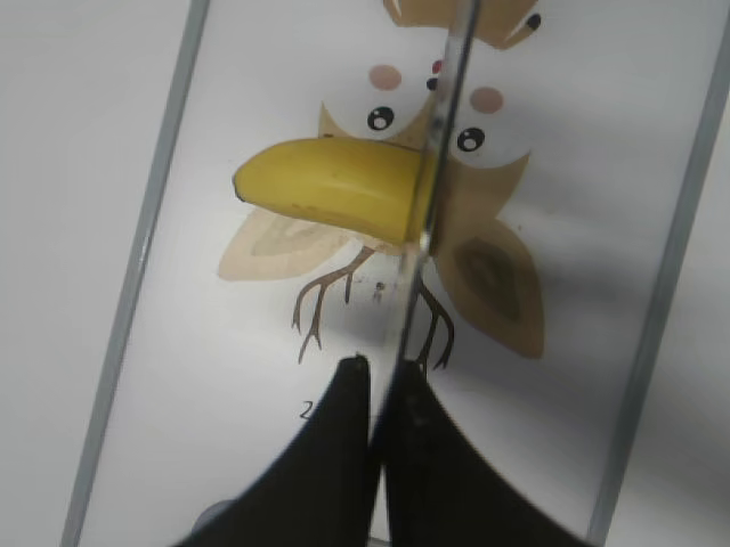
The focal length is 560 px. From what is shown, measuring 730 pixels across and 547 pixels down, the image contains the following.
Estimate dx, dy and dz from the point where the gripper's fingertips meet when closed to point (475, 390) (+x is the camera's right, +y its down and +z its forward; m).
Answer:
(0.043, 0.024, 0.111)

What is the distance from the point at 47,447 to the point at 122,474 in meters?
0.038

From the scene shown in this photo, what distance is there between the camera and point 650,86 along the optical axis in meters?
0.225

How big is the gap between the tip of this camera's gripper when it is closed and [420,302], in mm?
114

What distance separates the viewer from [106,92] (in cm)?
24.2

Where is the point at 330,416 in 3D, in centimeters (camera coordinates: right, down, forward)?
(-0.6, 2.7, 9.3)

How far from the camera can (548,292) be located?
0.229 m

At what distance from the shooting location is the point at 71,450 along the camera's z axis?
248 mm

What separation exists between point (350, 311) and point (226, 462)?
8.4 cm

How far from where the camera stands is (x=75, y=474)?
0.814ft

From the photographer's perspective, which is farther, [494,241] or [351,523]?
[494,241]

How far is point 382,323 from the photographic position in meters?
0.233

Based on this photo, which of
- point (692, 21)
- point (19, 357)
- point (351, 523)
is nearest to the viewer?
point (351, 523)

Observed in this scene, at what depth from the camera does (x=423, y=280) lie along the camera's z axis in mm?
231

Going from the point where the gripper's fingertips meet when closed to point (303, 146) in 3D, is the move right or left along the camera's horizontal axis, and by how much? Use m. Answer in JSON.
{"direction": "left", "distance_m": 0.025}

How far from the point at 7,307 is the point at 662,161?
0.928 feet

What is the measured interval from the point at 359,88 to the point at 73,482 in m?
0.211

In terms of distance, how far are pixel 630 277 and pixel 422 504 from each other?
18.6 centimetres

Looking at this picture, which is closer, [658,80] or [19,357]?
[658,80]

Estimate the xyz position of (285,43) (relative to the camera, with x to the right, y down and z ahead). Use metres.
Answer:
(-0.033, -0.087, 0.233)

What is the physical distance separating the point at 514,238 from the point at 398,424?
151mm

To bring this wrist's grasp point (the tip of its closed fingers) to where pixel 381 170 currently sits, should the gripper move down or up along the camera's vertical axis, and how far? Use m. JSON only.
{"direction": "up", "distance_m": 0.062}

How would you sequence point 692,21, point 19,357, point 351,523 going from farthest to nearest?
point 19,357, point 692,21, point 351,523

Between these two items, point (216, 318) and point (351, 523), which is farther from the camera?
point (216, 318)

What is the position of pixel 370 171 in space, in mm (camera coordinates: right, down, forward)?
(2, -30, 203)

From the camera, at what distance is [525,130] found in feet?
0.747

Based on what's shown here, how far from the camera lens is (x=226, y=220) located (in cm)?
23.7
